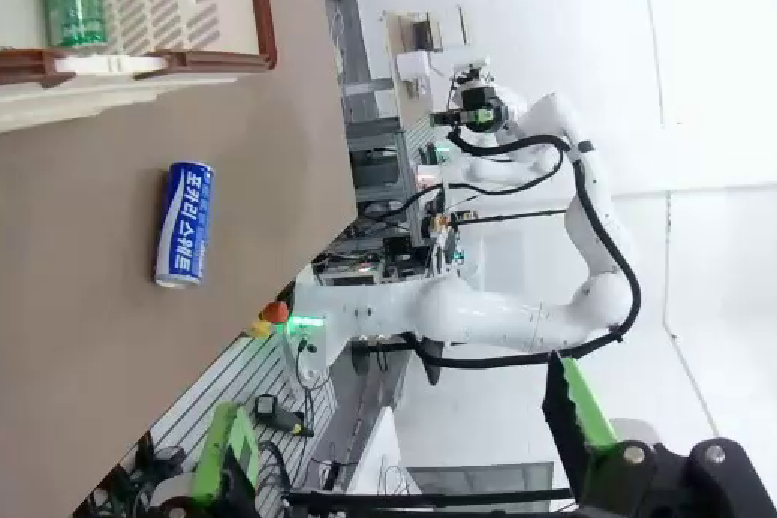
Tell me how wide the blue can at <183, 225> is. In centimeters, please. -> I'd say 5.3 cm.
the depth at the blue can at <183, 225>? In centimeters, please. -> Roughly 55.3 cm from the viewpoint.
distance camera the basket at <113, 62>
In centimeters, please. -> Depth: 23.8 cm.
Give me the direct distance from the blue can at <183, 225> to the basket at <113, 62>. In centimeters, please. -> approx 32.8 cm
